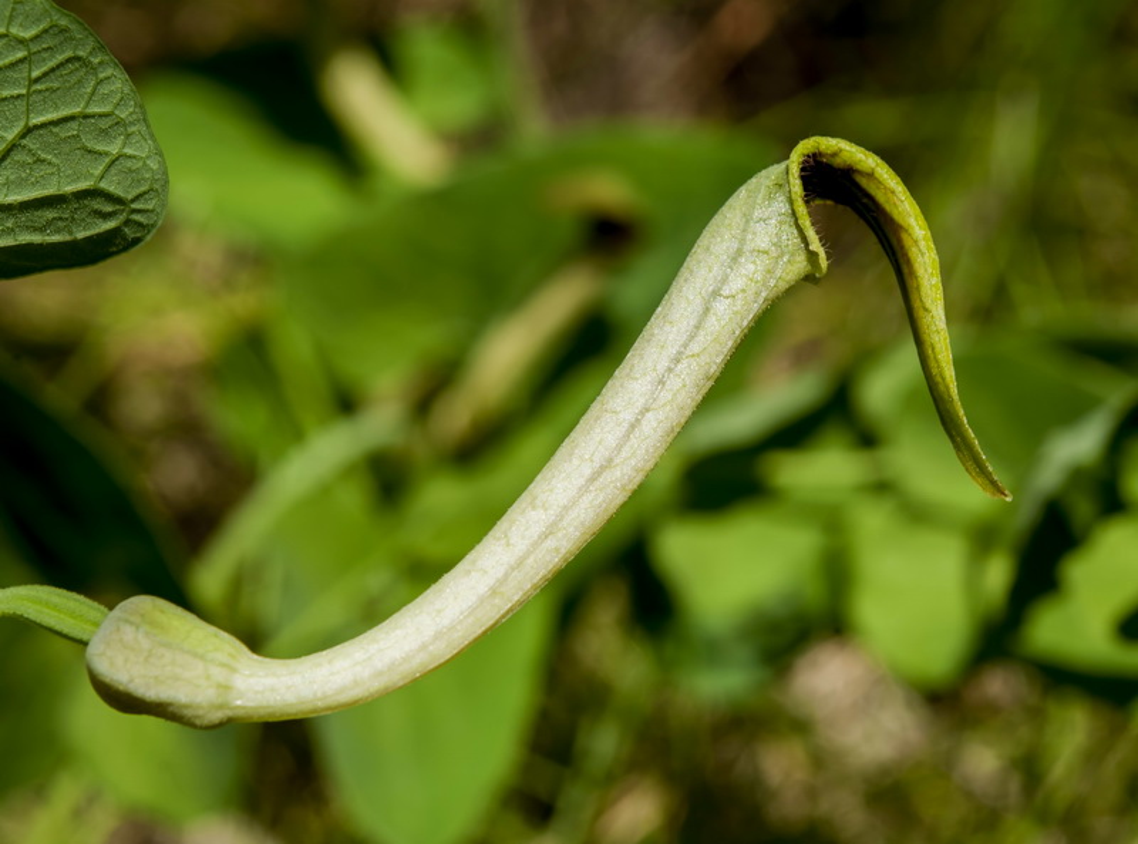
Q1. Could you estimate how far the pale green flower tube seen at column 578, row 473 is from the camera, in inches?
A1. 3.2 in or so.

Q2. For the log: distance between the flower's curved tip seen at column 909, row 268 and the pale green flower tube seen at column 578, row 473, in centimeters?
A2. About 1.6 cm apart.

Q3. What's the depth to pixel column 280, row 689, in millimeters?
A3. Maybe 81 mm.

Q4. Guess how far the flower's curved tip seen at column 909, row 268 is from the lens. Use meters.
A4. 0.081 m from the camera.

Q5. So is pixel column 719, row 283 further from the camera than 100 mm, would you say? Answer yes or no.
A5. no

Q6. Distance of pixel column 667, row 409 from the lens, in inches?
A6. Maybe 3.3 in.

